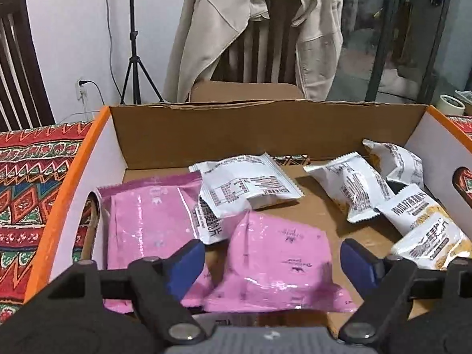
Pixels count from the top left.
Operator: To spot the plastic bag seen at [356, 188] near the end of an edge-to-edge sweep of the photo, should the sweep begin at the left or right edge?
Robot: left
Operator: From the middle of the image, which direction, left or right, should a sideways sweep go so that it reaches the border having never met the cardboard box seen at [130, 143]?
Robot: right
